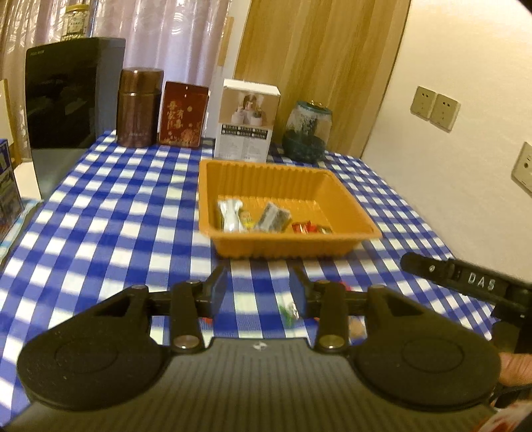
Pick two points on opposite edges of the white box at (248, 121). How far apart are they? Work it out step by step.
True size ≈ 13.1 cm
Endpoints: (218, 117), (273, 125)
Size in pixels = sqrt((273 - 218)^2 + (125 - 117)^2) = 56 px
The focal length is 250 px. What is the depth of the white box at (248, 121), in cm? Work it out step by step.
Depth = focal length * true size / size in pixels = 250 * 13.1 / 56 = 58.5 cm
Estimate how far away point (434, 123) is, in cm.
53.6
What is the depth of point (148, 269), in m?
0.29
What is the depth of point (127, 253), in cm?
30.3
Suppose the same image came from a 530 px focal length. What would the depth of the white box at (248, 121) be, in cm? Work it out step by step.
Depth = focal length * true size / size in pixels = 530 * 13.1 / 56 = 124.0 cm
